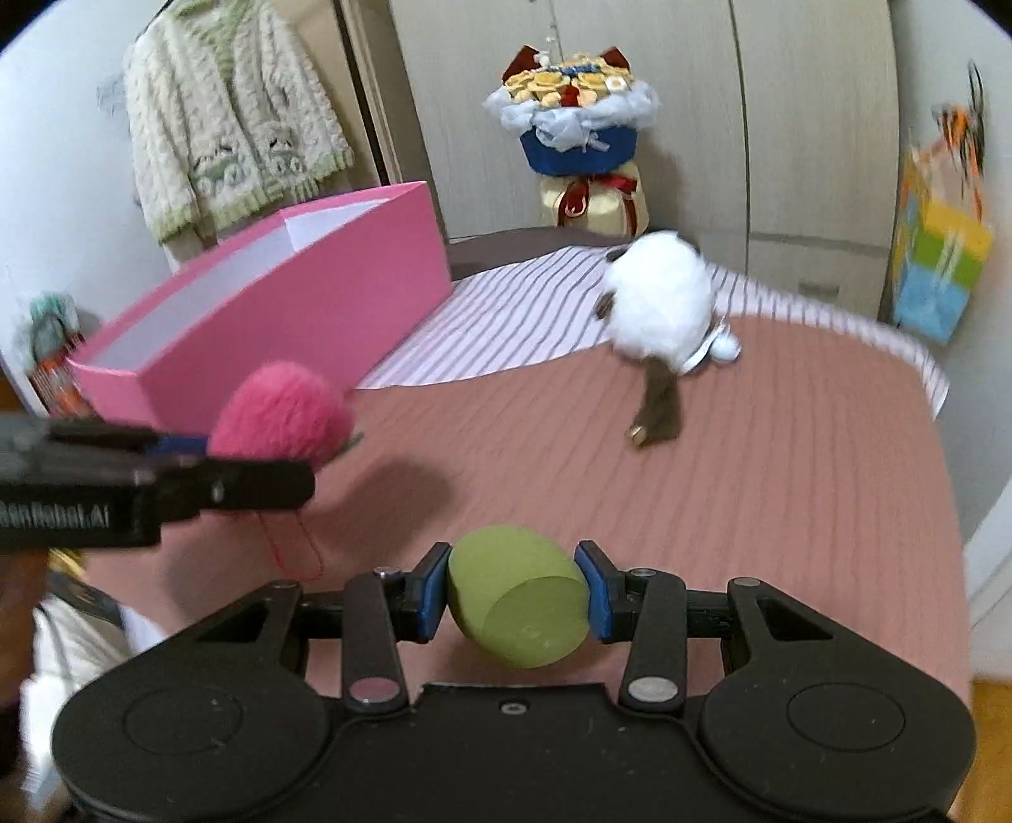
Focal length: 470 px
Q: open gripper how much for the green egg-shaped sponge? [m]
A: 0.034 meters.
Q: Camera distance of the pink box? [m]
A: 0.283 meters.
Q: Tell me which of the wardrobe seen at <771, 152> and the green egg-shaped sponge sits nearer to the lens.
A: The green egg-shaped sponge.
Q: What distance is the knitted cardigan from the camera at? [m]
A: 0.749 meters.
